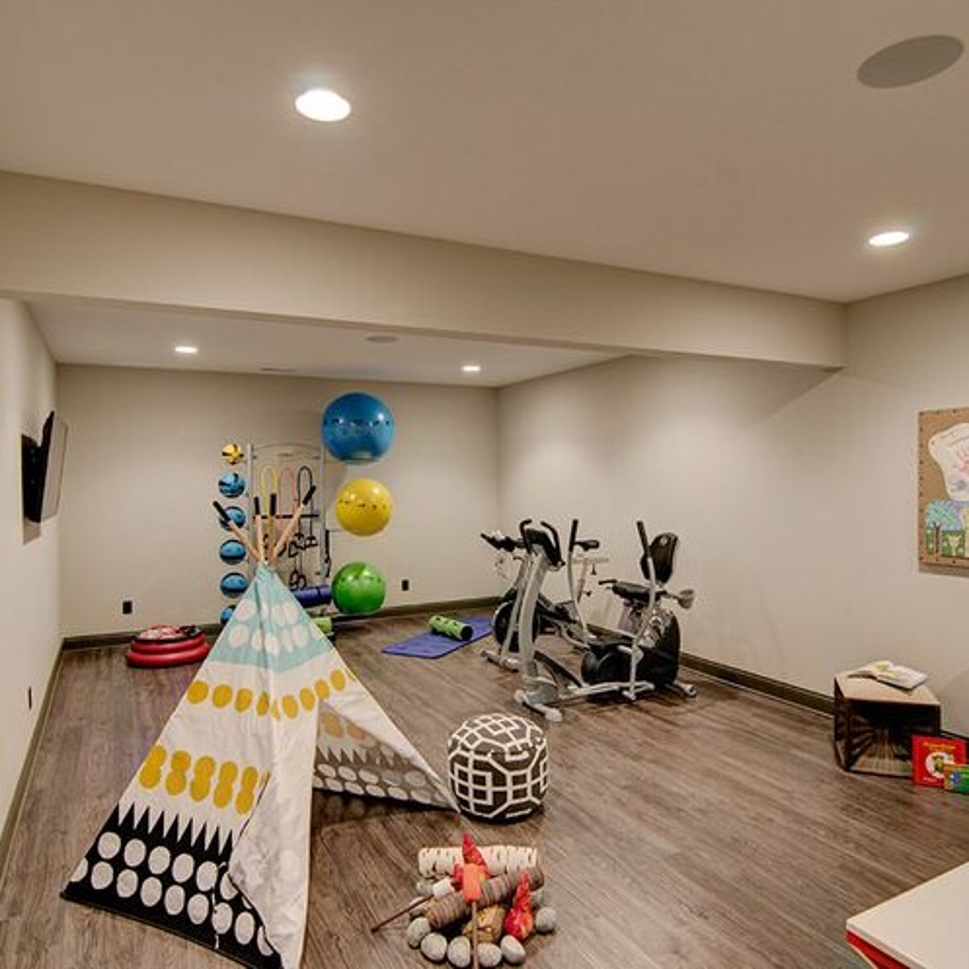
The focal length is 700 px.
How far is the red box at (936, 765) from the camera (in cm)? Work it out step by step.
Edges: (911, 761), (968, 761)
Real span ~ 29.0 cm
Span in the image = 968 - 911 = 57 px
Depth = focal length * real span / span in the image = 700 * 29.0 / 57 = 356.1 cm
